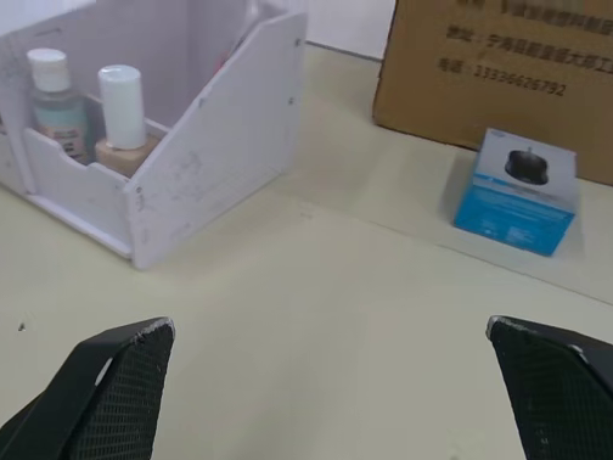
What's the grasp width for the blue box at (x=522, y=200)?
8.1 cm.
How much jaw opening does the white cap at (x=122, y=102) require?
2.2 cm.
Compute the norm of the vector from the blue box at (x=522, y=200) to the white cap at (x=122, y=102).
29.2 cm.
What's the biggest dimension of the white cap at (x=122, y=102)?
4.8 cm.
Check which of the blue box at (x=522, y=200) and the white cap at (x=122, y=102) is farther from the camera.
The blue box.
